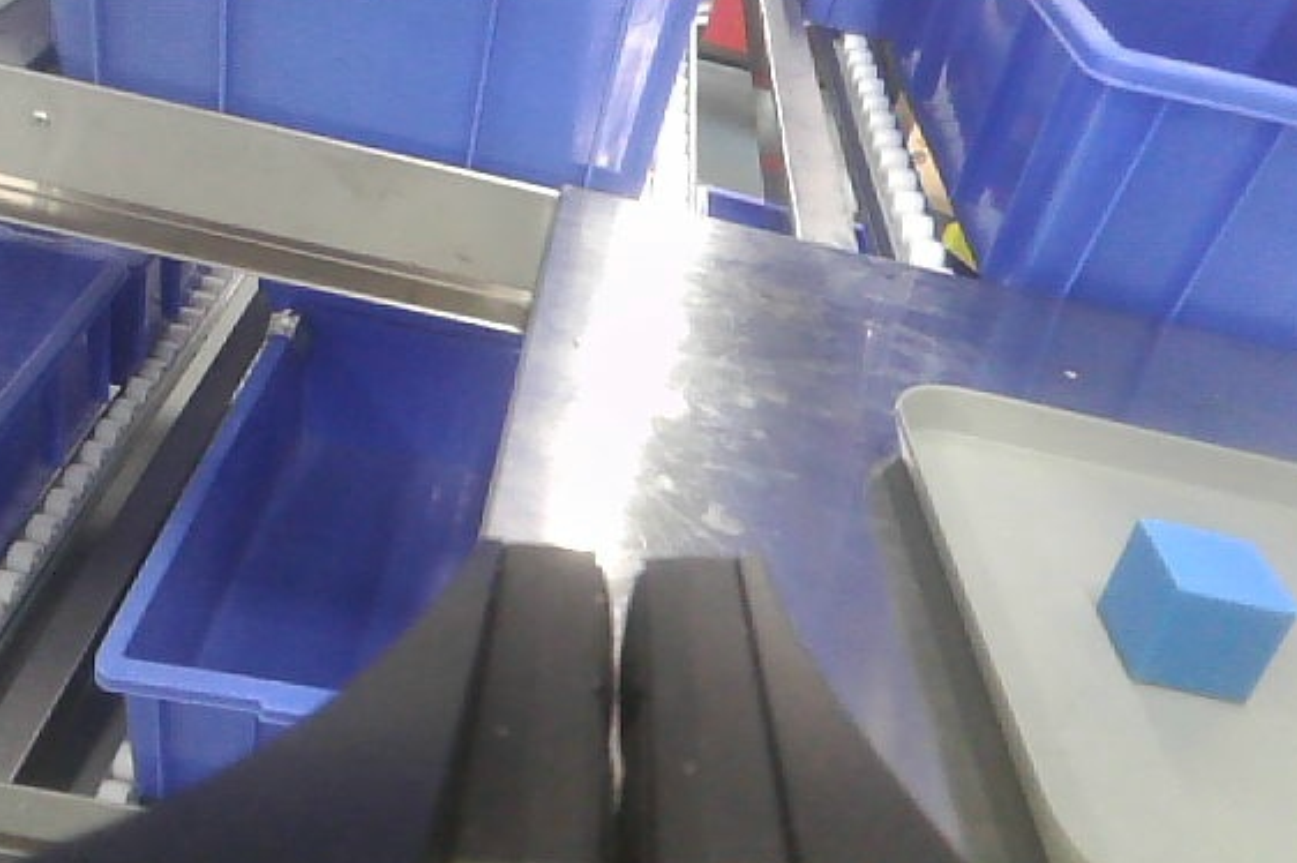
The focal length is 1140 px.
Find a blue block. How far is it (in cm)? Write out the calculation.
Position in the image: (1198, 603)
Edges: (1175, 690), (1218, 534)
Size in pixels = √((1218 − 1175)² + (690 − 534)²) = 162 px
Actual size ≈ 4.7 cm
Distance from the camera = focal length × actual size / size in pixels = 1140 × 4.7 / 162 = 33.1 cm
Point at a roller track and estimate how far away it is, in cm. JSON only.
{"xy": [5, 573], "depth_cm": 96.3}
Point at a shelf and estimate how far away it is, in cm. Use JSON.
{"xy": [215, 190], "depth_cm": 61.2}
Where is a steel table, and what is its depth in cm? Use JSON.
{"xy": [698, 365], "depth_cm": 44.7}
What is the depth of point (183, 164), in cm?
60.5
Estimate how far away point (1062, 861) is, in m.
0.25
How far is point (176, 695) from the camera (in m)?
0.74
